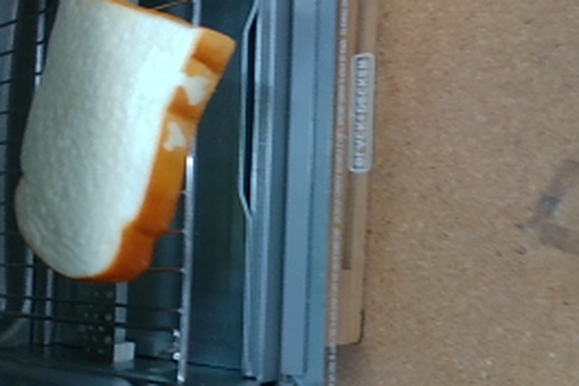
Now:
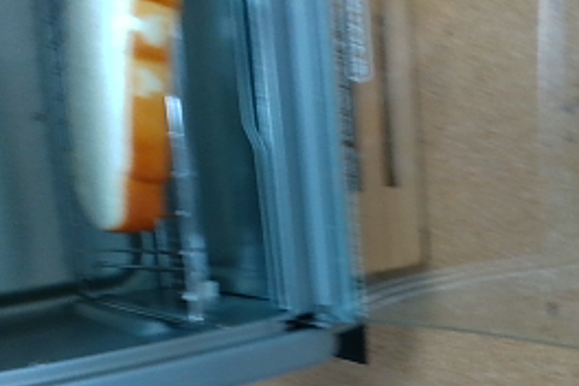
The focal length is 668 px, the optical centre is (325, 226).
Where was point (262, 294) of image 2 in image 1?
[204, 361]
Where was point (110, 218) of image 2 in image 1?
[94, 265]
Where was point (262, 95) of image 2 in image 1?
[256, 168]
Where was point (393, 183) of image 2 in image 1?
[347, 265]
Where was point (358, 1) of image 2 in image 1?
[362, 102]
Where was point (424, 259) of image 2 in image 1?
[361, 340]
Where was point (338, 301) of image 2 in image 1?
[304, 371]
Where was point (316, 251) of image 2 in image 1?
[287, 321]
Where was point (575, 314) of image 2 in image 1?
out of view
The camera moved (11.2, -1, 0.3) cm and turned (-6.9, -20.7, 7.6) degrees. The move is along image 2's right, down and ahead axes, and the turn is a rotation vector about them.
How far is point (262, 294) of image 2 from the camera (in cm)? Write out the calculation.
Same point in image 1: (204, 361)
Lens distortion: small
Without the rotation = (204, 361) rotated by (6.9, 20.7, -7.6) degrees = (461, 277)
Shift in x = 461 - 262 = 199 px
Pixels from centre = 461 - 325 = 136 px
Depth = (focal length * move right - pixels from centre * move ahead) / shift = (668 * 11.2 - 136 * 0.3) / 199 = (7481.6 - 40.8) / 199 = 7440.8 / 199 = 37.4 cm
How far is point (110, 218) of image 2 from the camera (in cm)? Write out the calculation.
Same point in image 1: (94, 265)
Lens distortion: small
Without the rotation = (94, 265) rotated by (6.9, 20.7, -7.6) degrees = (345, 197)
Shift in x = 345 - 110 = 235 px
Pixels from centre = 345 - 325 = 20 px
Depth = (focal length * move right - pixels from centre * move ahead) / shift = (668 * 11.2 - 20 * 0.3) / 235 = (7481.6 - 6) / 235 = 7475.6 / 235 = 31.8 cm
